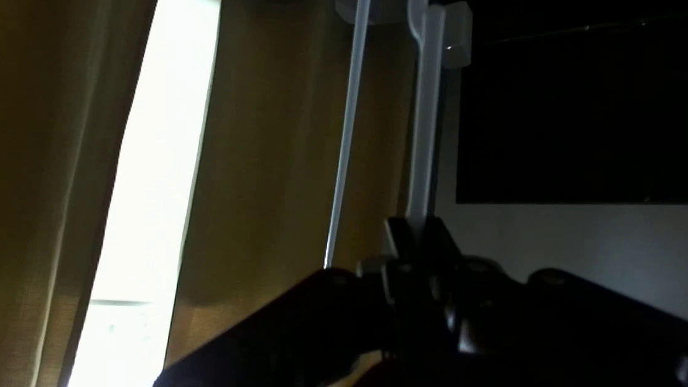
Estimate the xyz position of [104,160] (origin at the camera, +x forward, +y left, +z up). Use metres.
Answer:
(0.928, 0.495, 0.068)

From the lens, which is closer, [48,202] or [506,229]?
[48,202]

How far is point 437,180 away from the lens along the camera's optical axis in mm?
1673

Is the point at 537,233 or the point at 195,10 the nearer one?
the point at 195,10

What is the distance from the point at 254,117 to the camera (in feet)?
3.941

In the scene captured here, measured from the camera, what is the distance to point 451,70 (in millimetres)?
1723

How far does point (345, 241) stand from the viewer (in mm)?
1385

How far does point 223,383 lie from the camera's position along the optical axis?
8.4 cm

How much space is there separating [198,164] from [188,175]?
0.163 ft

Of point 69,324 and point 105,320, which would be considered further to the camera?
point 105,320

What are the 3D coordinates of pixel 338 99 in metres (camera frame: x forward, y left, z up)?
(1.416, 0.017, 0.290)

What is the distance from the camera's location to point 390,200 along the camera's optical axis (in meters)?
1.409

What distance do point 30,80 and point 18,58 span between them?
0.048 m

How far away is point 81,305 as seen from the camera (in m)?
0.879

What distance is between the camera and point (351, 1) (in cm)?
154.9

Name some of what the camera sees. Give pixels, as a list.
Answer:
- hanger (427, 114)

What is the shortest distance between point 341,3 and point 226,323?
1.062 metres

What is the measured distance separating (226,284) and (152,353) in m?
0.256
